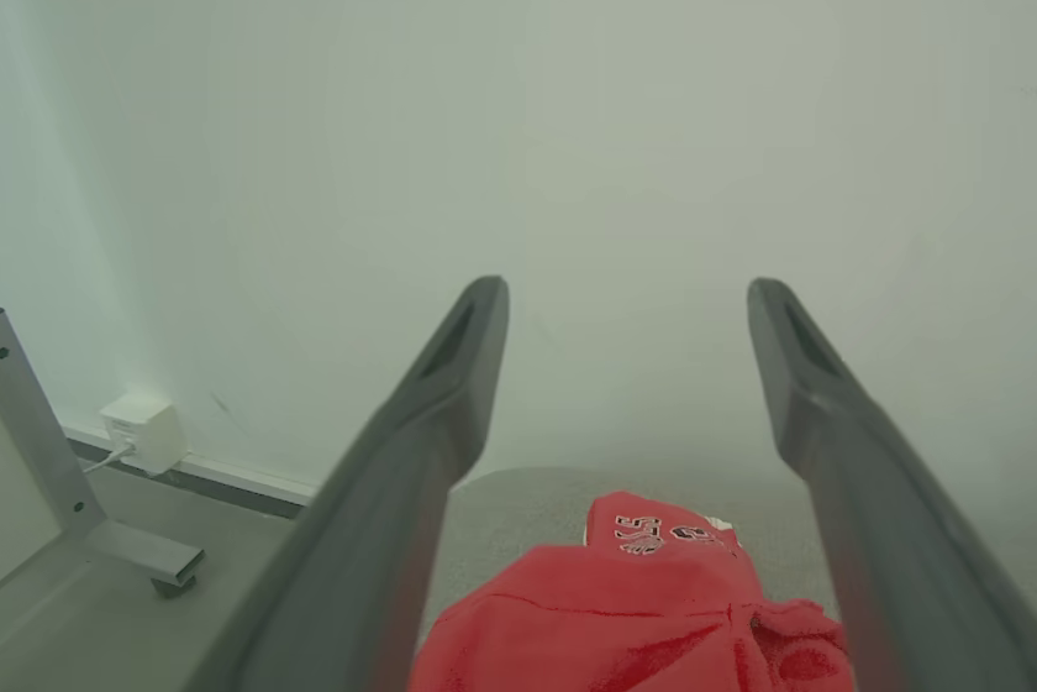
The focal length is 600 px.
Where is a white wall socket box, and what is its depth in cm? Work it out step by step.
Pixel: (142, 431)
Opposite edges: (130, 394), (161, 473)
Span in the image = sqrt((161 - 130)^2 + (473 - 394)^2) = 85 px
Actual span ≈ 11.7 cm
Distance from the camera = focal length * actual span / span in the image = 600 * 11.7 / 85 = 82.6 cm
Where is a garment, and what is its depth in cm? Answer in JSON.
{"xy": [630, 611], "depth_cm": 20.2}
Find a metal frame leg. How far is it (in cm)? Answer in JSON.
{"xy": [37, 436], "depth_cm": 66.7}
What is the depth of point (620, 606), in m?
0.204
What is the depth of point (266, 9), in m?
0.544
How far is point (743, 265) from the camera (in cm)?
49.9
